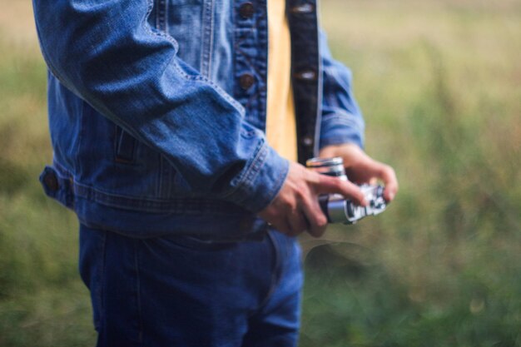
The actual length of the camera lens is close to 0.06 meters.
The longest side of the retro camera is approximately 0.13 meters.
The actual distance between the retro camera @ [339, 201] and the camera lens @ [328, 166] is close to 0.08 meters.
